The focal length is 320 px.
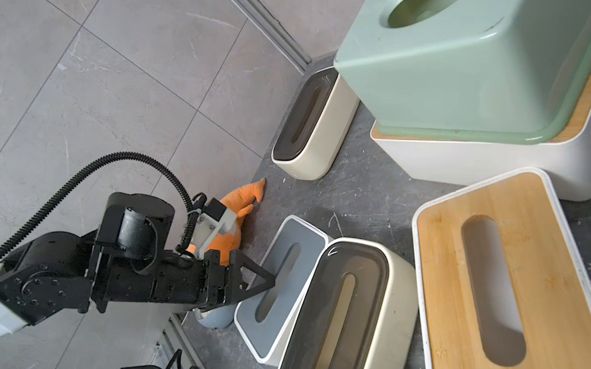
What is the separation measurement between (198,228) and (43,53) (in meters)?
0.47

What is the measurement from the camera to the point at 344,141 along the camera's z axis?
589mm

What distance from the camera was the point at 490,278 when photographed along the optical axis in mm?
250

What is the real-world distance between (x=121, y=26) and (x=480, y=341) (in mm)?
809

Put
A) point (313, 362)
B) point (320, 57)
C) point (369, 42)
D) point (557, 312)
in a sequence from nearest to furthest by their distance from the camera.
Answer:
point (557, 312) → point (369, 42) → point (313, 362) → point (320, 57)

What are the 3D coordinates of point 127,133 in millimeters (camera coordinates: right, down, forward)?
(-357, -100, 726)

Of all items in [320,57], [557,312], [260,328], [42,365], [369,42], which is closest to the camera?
[557,312]

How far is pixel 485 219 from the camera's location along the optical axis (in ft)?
0.90

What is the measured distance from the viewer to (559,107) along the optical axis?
22.1cm

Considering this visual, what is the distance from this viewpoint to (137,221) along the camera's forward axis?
12.99 inches

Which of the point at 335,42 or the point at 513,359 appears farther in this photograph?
the point at 335,42

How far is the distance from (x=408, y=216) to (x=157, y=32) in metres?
0.66

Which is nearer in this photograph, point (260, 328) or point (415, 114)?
point (415, 114)

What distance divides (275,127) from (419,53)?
697 mm

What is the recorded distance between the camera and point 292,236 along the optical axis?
1.554 ft

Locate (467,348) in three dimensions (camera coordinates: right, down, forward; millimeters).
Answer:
(139, 123, 234)

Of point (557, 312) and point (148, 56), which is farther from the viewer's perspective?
point (148, 56)

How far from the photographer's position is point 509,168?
276 mm

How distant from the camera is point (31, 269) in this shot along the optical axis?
312 mm

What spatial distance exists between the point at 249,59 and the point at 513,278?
781mm

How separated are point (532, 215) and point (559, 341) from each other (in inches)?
3.58

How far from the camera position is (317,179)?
0.60 m

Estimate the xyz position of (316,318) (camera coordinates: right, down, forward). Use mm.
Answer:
(25, 145, 353)
